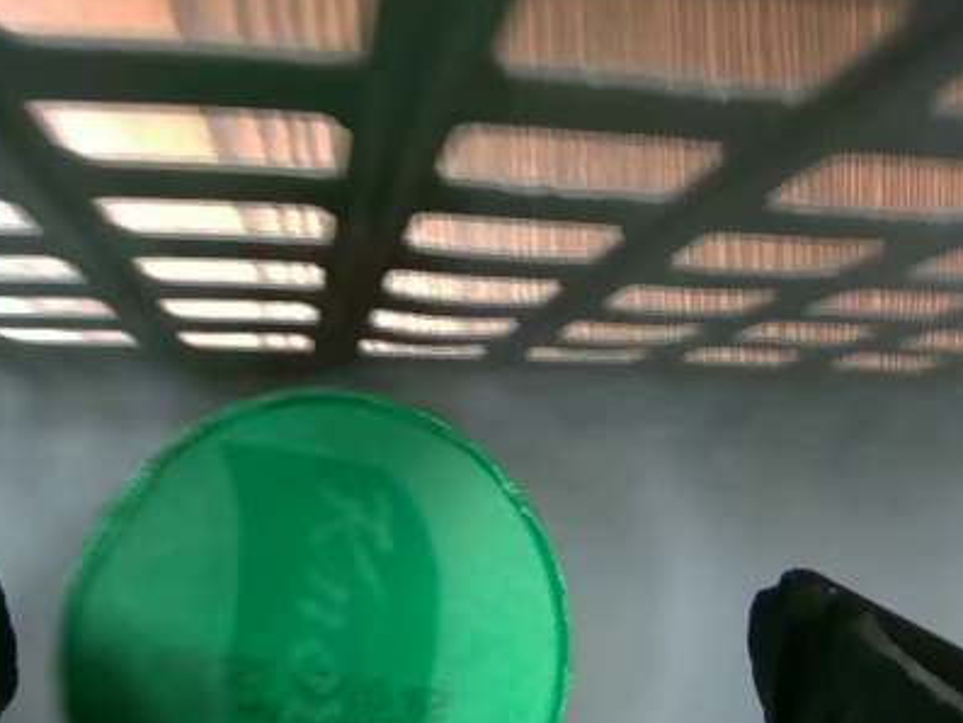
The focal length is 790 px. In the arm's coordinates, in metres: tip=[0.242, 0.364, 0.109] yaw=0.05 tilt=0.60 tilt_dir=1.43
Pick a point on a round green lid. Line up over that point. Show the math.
Round green lid: at (316, 588)
Spot straight below the gripper: (378, 593)
Offset right in the image ≈ -0.009 m
Offset up in the image ≈ 0.001 m
Image right, in the arm's axes = (cos(yaw), sin(yaw)) = (cos(0.05), sin(0.05)) = (0.999, 0.050)
Image up, in the arm's axes = (-sin(yaw), cos(yaw)) = (-0.050, 0.999)
Move = offset right · image right + offset up · image up = -0.009 · (0.999, 0.050) + 0.001 · (-0.050, 0.999) = (-0.009, 0.001) m
New position = tip + move = (0.242, 0.364) + (-0.009, 0.001) = (0.233, 0.365) m
Distance to move = √((-0.009)² + 0.001²) = 0.009 m
Lined up already (within 0.02 m)? 0.009 < 0.02, so yes
